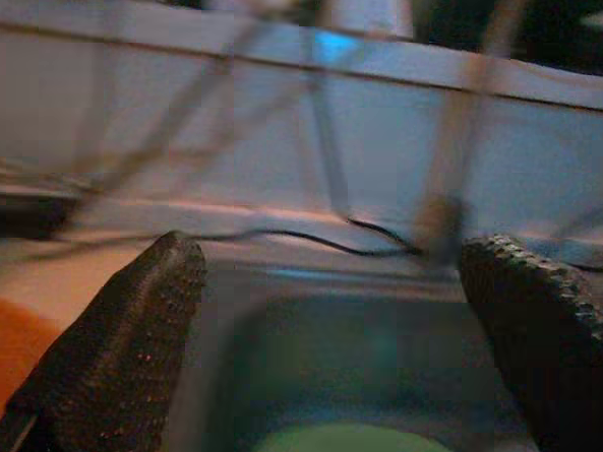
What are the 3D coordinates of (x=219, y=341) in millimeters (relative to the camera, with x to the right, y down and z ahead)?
(-66, 93, 328)

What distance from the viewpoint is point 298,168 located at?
0.454 metres

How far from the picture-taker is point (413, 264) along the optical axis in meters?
0.464

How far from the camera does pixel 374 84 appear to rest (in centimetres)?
42.2

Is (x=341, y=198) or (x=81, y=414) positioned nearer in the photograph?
(x=81, y=414)

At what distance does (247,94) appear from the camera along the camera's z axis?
1.352ft

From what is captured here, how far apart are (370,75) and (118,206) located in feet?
0.987

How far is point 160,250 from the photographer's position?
3.37 inches

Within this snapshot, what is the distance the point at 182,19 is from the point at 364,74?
18.3cm

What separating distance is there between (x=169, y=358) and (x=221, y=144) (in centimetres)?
37.7

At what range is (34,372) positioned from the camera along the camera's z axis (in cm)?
5.9

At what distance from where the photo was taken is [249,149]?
1.440ft

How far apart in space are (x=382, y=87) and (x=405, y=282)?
206 millimetres

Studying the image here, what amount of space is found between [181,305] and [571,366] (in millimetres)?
71

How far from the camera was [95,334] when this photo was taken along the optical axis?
6.2cm

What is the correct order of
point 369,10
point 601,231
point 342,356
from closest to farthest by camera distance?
point 369,10, point 342,356, point 601,231

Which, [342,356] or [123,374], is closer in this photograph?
[123,374]

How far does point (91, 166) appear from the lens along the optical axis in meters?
0.427

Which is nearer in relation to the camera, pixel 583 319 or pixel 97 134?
pixel 583 319

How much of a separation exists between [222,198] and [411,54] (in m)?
0.249

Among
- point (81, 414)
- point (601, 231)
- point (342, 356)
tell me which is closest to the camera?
point (81, 414)

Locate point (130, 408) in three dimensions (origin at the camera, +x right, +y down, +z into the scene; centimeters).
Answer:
(-2.7, 2.8, 6.4)

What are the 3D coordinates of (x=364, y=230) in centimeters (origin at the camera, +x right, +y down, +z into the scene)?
(7.3, 0.5, 48.1)
